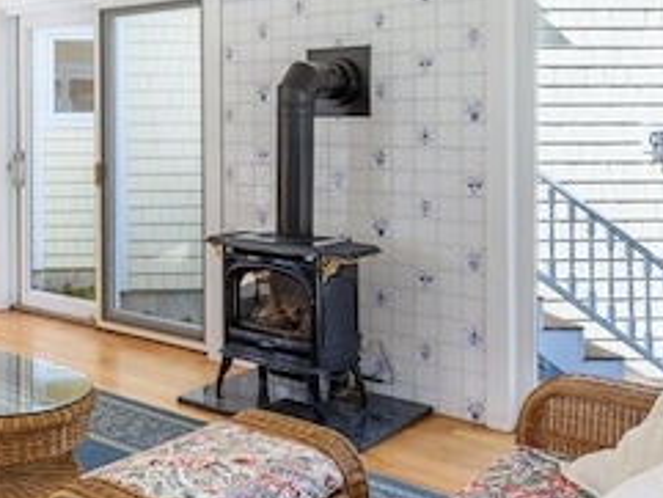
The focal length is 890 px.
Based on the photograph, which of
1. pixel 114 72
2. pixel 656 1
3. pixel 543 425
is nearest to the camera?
pixel 543 425

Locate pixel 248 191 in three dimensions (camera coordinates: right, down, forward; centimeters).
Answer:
(-41, -28, 436)

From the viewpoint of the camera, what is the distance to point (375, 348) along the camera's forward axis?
4146mm

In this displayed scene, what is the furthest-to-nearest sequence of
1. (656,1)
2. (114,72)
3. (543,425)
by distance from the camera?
(114,72), (656,1), (543,425)

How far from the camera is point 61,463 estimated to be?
280 cm

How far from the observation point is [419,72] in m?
3.84

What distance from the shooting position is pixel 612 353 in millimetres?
3913

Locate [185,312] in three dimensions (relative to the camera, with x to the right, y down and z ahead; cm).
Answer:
(-80, 34, 488)

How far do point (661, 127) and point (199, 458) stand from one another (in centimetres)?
233

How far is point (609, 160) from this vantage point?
12.3 feet

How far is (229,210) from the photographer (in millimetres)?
4429

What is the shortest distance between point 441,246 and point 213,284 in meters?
1.28

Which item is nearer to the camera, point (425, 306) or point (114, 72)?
point (425, 306)

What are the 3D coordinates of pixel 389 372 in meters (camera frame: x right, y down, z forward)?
(0.21, 0.52, 4.13)

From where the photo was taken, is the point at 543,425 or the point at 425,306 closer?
the point at 543,425

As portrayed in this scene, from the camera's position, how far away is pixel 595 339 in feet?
12.9

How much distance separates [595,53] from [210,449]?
2.34 meters

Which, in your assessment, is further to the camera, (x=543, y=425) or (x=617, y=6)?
(x=617, y=6)

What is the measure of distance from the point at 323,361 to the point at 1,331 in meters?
2.21

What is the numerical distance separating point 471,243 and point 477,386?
573 mm

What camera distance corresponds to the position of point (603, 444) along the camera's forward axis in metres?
2.49

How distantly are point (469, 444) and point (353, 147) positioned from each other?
129 centimetres

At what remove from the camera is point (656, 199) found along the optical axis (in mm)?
3715
